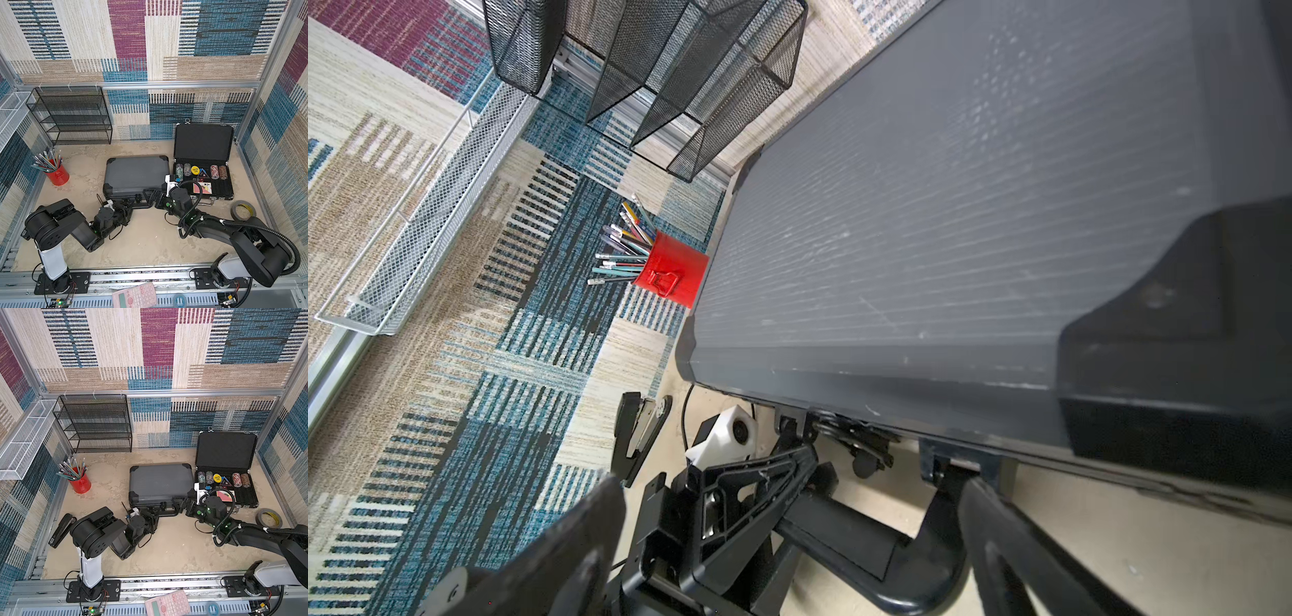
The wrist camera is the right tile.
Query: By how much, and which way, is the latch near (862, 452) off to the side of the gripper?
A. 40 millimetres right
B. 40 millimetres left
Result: A. 40 millimetres right
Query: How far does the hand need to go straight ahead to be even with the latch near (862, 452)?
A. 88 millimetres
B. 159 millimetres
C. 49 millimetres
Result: A. 88 millimetres
